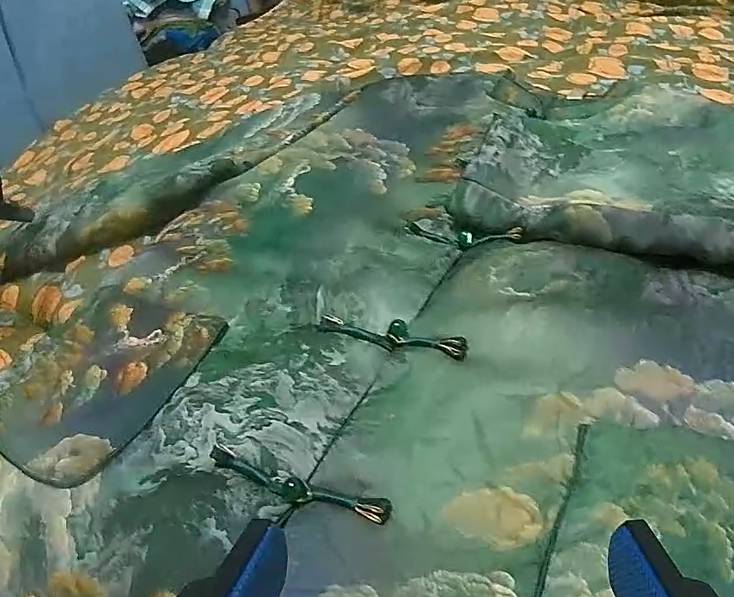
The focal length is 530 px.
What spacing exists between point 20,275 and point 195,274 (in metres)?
0.316

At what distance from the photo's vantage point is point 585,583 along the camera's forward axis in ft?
0.486

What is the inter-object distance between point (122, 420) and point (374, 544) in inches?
6.35

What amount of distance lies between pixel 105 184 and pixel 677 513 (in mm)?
605

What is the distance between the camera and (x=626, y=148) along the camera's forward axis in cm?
34.9

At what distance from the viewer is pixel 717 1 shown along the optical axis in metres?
0.920

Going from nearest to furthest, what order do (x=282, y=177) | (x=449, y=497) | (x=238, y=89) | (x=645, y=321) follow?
1. (x=449, y=497)
2. (x=645, y=321)
3. (x=282, y=177)
4. (x=238, y=89)

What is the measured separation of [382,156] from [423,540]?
1.082 feet

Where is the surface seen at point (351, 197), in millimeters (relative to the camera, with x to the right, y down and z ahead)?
(-13, -75, 389)

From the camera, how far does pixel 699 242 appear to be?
24.8 centimetres

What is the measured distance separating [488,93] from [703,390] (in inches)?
14.96

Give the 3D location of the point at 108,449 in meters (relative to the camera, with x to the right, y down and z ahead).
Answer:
(-0.136, 0.071, 0.244)

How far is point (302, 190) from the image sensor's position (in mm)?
410

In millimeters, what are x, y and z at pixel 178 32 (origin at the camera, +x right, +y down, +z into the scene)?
(-806, -1124, 1923)

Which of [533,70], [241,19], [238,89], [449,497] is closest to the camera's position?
[449,497]

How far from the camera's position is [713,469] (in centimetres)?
16.5

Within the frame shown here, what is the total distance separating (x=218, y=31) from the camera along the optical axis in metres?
2.040

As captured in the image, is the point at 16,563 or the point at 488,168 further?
the point at 488,168

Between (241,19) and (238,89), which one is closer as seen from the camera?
(238,89)

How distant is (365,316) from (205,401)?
96 millimetres

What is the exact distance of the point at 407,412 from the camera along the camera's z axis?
0.752 feet

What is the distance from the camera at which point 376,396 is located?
0.241 m

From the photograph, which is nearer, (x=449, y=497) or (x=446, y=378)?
(x=449, y=497)
